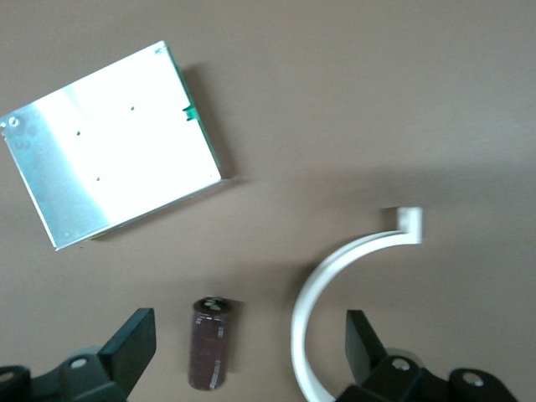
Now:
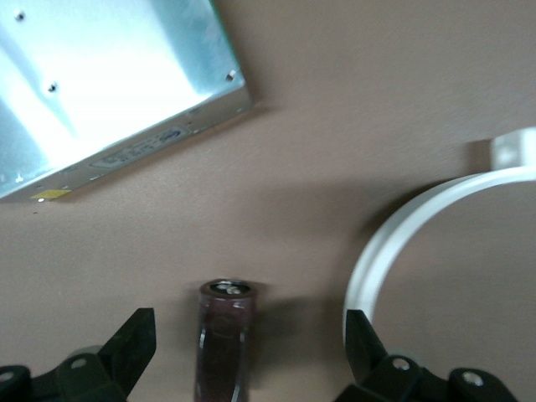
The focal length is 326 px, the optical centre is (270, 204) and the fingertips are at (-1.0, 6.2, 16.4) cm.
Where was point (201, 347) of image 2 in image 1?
[192, 345]
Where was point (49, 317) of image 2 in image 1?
[91, 319]
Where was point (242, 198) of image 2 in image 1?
[224, 240]
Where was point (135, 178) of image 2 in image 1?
[151, 226]
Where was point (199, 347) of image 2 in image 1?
[191, 345]
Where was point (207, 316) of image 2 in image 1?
[196, 325]
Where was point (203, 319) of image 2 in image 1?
[193, 327]
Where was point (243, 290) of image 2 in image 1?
[222, 307]
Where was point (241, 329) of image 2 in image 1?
[220, 334]
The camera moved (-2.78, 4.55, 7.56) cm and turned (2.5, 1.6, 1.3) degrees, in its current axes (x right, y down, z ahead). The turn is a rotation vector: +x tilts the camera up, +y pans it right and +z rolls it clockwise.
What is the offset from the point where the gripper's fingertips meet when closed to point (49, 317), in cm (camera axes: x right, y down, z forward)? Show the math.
Same point in image 1: (91, 319)
Lens distortion: small
Without the rotation = (91, 319) rotated by (-2.5, -1.6, -1.3) degrees = (79, 342)
Shift in x = 79 − 49 = 30 px
Pixels from centre = 79 − 270 = -191 px
Depth = (focal length × move right − pixels from centre × move ahead) ÷ shift = (326 × (-2.78) − (-191) × 7.56) ÷ 30 = (-906.28 − (-1443.96)) ÷ 30 = 537.68 ÷ 30 = 17.9 cm
Right of the camera ≈ -12.3 cm
Down from the camera ≈ 6.3 cm
Offset = (right, down, depth) − fingertips = (-12.3, 6.3, 17.9) − (-1.0, 6.2, 16.4) = (-11.3, 0.1, 1.5) cm
Is that point where the fingertips would close? no
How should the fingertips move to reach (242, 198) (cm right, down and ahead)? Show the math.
Same point in image 1: (224, 240)
Lens distortion: small
Without the rotation = (224, 240) rotated by (-2.5, -1.6, -1.3) degrees = (215, 256)
Shift in y = 256 − 198 = 58 px
Pixels from centre = 256 − 204 = 52 px
Depth = (focal length × move down − pixels from centre × move ahead) ÷ shift = (326 × 4.55 − 52 × 7.56) ÷ 58 = (1483.3 − 393.12) ÷ 58 = 1090.18 ÷ 58 = 18.8 cm
Right of the camera = (x − centre x) × depth ÷ focal length = (242 − 270) × 18.8 ÷ 326 = -1.6 cm
Down from the camera = (y − centre y) × depth ÷ focal length = (198 − 204) × 18.8 ÷ 326 = -0.3 cm
Offset = (right, down, depth) − fingertips = (-1.6, -0.3, 18.8) − (-1.0, 6.2, 16.4) = (-0.6, -6.5, 2.4) cm
Is that point where the fingertips would close? no
